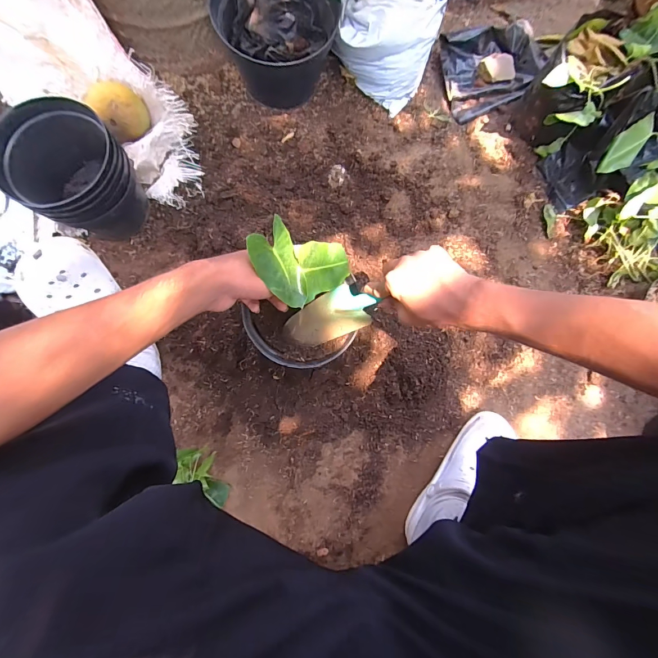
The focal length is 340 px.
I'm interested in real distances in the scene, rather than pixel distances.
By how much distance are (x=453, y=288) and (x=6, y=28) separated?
0.95 metres

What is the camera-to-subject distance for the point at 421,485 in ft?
2.05

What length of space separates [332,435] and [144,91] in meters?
0.76

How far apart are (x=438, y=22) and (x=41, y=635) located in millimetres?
944

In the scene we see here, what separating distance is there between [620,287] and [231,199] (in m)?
0.76

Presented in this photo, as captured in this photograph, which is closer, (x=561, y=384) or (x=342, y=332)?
(x=342, y=332)

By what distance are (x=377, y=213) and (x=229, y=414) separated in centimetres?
49.9

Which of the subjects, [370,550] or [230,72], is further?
[230,72]

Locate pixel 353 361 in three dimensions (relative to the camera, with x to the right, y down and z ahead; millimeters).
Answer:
(44, 60, 623)

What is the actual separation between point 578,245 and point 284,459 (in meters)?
0.71

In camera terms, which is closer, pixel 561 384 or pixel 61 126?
pixel 61 126

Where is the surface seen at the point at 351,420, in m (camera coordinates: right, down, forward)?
(0.041, 0.170, 0.633)

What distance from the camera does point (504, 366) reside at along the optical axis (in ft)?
2.17

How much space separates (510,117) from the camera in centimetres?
74.9

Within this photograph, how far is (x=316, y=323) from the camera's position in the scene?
20.32 inches

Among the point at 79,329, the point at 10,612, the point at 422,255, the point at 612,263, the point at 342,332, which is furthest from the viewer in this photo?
the point at 612,263

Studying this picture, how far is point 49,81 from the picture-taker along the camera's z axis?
0.68 meters

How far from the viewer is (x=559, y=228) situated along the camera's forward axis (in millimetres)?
700

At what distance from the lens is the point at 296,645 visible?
0.31m

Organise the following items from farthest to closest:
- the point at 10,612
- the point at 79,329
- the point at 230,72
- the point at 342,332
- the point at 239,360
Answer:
the point at 230,72 > the point at 239,360 > the point at 342,332 > the point at 79,329 > the point at 10,612

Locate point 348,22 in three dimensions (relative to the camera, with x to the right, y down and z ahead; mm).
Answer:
(35, -564, 622)

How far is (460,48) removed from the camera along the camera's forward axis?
2.493ft

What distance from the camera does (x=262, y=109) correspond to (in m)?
0.74
